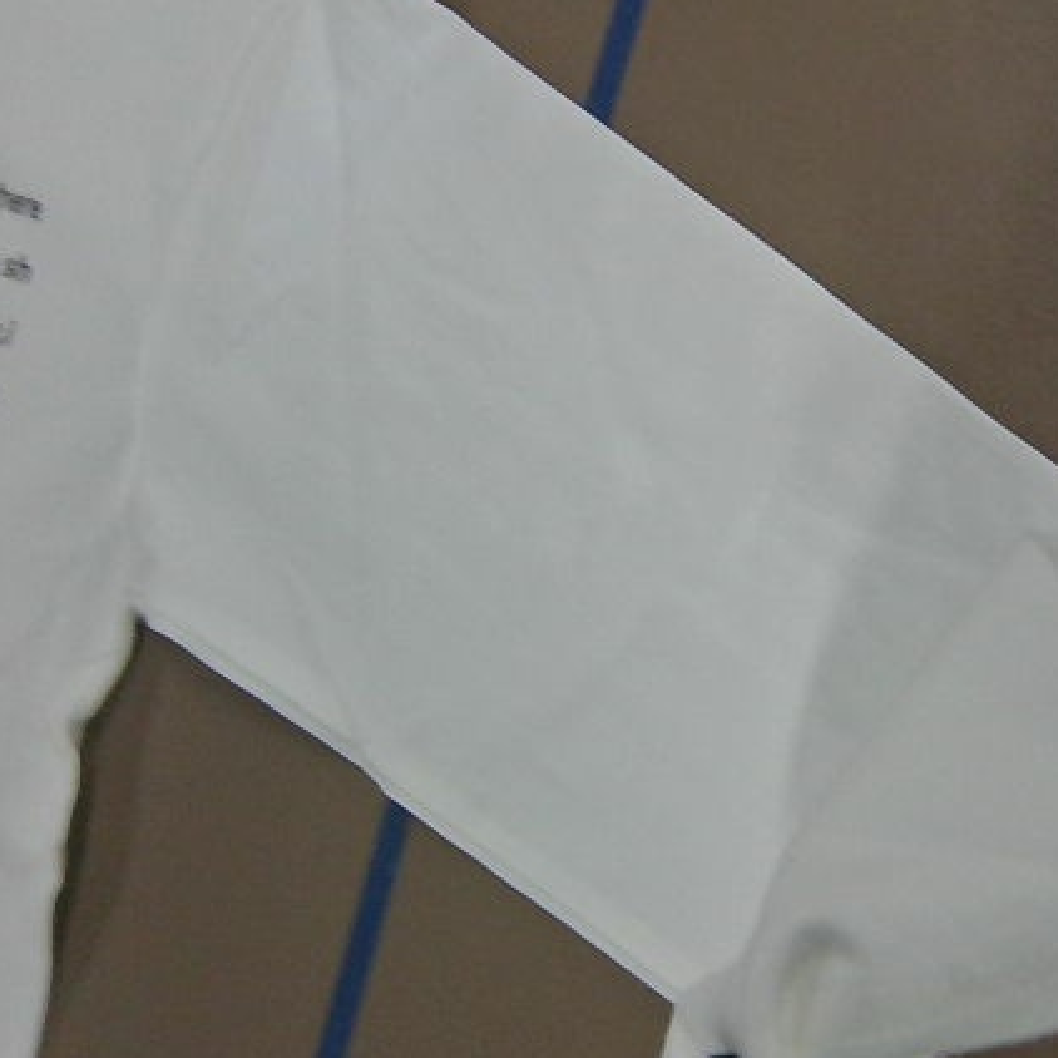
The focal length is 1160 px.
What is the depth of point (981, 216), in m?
0.301
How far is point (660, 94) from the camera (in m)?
0.335
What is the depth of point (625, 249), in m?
0.333
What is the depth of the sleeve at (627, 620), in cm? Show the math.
Real size ≈ 18.4 cm
Endpoints: (460, 844), (856, 317)
Size in the image = √((856 − 460)² + (844 − 317)²) = 659 px
Depth = focal length × real size ÷ size in the image = 1160 × 18.4 ÷ 659 = 32.4 cm
